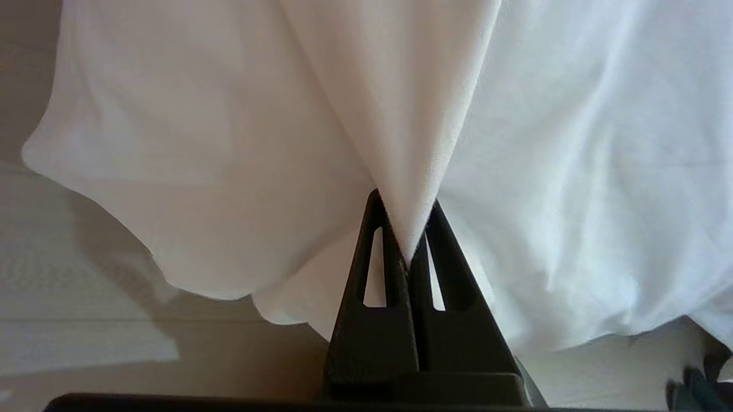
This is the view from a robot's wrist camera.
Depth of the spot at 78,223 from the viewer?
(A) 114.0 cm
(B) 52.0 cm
B
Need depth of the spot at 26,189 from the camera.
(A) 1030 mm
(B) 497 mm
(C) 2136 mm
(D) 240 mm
B
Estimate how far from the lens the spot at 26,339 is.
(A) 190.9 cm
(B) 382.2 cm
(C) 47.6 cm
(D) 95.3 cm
C
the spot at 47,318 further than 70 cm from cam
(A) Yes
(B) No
B
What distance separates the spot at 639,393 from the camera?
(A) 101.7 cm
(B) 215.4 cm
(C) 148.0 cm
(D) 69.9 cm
A
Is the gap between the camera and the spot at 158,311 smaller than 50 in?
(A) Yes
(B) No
A
